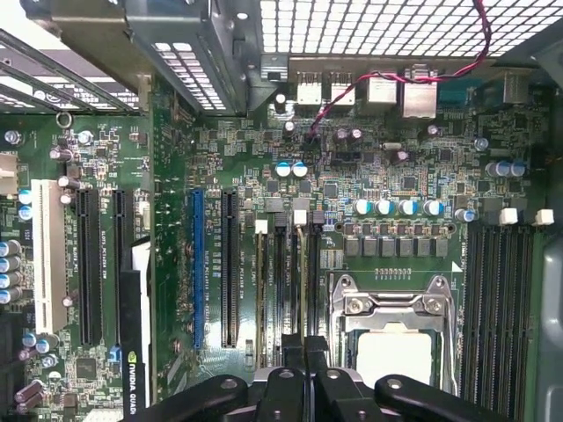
distance from the CPU socket near [391, 326] to point [75, 332] = 19 cm
the CPU socket near [391, 326] vs point [156, 80] nearer camera = point [156, 80]
depth of point [75, 332] = 21 cm
farther from camera (point [62, 126] vs point [427, 64]) = point [62, 126]
estimated depth of point [302, 381] = 10 cm
